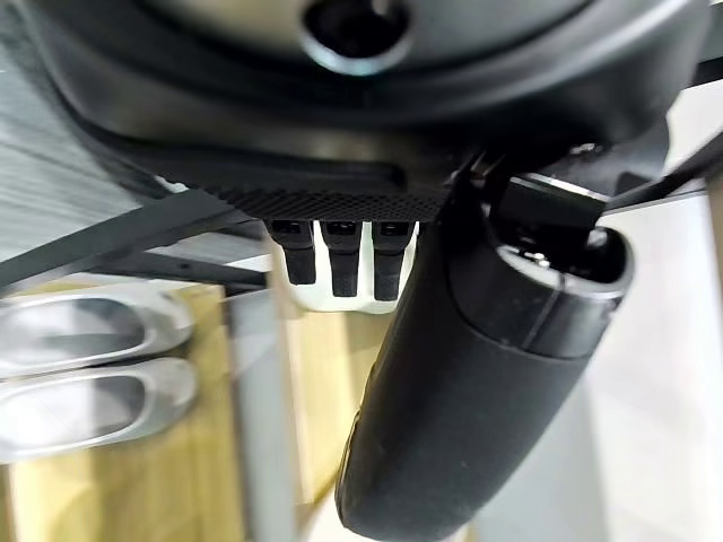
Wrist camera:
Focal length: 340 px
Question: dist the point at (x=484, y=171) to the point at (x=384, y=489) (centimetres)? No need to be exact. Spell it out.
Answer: Eight centimetres.

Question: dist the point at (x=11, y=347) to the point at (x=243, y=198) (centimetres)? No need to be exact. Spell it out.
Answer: Forty-two centimetres.

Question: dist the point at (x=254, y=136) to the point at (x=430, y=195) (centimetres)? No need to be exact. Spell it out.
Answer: Three centimetres.

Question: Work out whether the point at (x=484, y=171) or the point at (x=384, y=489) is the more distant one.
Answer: The point at (x=384, y=489).

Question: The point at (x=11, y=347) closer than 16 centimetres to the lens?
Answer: No.

